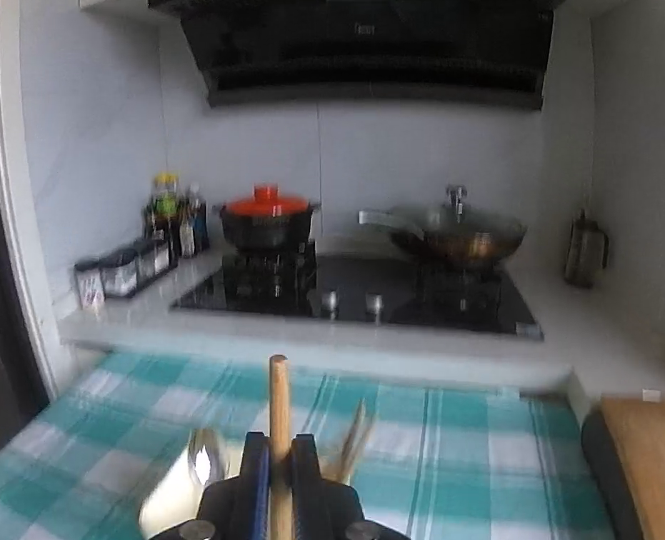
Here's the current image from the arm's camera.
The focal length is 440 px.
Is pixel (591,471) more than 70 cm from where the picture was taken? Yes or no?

no

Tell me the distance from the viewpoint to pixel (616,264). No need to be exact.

90 cm

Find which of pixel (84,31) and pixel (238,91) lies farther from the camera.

pixel (238,91)

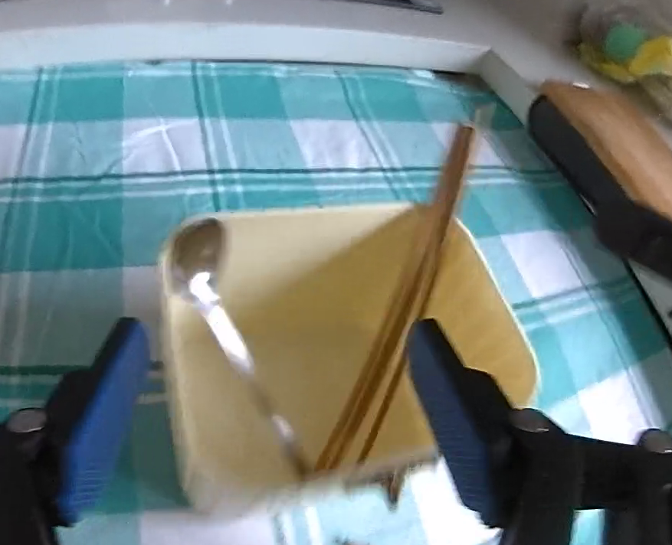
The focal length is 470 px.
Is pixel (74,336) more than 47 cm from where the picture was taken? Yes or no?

no

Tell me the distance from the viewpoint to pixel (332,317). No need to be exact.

30 cm

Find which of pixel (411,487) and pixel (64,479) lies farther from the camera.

pixel (411,487)

